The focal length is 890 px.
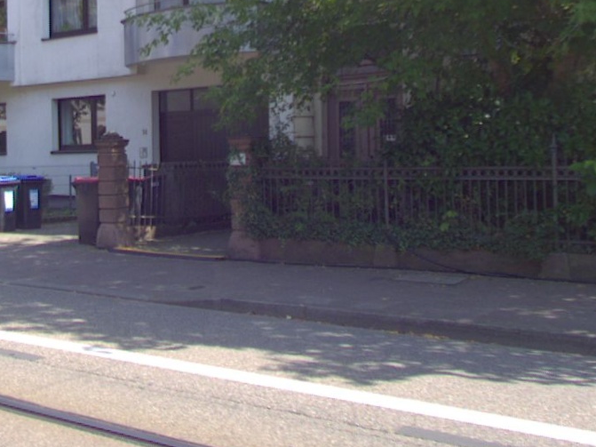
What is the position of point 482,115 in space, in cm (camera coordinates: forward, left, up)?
(1071, -208, 123)

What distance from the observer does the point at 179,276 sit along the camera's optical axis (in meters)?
11.0

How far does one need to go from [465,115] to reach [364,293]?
2.68 meters

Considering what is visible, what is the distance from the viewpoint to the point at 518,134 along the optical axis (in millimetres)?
10459

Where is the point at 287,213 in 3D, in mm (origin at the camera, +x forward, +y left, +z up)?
(12163, 169, 128)

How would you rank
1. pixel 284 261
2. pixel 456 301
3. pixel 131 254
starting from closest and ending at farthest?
pixel 456 301
pixel 284 261
pixel 131 254

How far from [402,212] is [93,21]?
42.4 feet

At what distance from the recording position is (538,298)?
356 inches

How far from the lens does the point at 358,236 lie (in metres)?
11.5

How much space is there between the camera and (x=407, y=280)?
10.3m

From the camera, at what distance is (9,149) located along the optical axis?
23.0 meters

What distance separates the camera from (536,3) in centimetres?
1030

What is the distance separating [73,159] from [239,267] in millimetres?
11459

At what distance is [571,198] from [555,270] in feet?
2.60

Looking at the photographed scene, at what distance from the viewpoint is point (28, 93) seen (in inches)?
887

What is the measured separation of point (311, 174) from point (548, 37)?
134 inches

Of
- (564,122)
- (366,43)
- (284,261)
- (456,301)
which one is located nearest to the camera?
(456,301)

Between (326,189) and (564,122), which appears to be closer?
(564,122)

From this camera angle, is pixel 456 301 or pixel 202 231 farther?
pixel 202 231

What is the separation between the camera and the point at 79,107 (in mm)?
24350

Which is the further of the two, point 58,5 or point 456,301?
point 58,5

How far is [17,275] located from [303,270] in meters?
3.83

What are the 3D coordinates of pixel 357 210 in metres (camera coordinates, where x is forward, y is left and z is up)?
(13.73, -0.85, 0.21)
